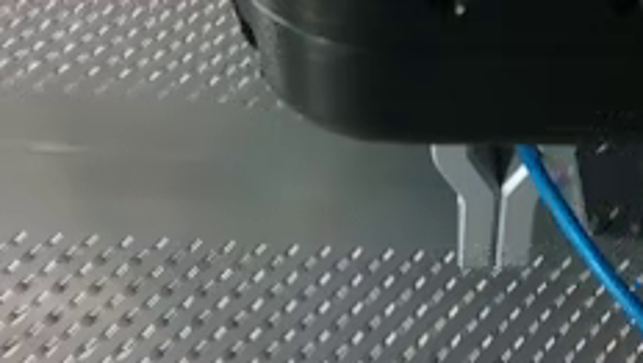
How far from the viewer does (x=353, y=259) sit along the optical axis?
53.4 centimetres

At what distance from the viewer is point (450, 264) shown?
0.536 m

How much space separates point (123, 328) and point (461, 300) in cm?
20.1

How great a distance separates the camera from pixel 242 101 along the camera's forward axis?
0.606 metres

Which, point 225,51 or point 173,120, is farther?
point 225,51

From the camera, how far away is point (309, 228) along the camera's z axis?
54.7 centimetres

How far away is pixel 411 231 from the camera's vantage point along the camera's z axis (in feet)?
1.801

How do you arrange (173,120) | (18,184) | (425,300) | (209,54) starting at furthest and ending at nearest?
(209,54) → (173,120) → (18,184) → (425,300)

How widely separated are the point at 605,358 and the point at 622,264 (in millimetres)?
73

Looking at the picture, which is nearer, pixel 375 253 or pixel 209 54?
pixel 375 253

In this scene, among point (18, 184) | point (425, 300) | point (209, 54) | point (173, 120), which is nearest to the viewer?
point (425, 300)

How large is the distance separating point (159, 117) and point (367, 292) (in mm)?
191

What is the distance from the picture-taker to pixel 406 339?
50.3 cm

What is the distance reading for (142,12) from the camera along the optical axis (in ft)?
2.132

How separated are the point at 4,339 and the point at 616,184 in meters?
0.401

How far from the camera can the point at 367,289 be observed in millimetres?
522

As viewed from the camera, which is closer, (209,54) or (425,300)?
(425,300)

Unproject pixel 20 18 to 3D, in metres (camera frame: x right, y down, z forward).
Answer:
(-0.211, -0.116, 0.638)

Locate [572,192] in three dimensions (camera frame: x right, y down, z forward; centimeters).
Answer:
(17.4, 0.7, 57.1)

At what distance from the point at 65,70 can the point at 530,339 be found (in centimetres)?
36.5

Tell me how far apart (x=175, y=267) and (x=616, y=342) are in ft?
0.906

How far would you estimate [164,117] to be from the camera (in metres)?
0.593

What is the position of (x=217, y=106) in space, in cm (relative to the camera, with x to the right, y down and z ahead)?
(-7.1, -5.2, 60.1)
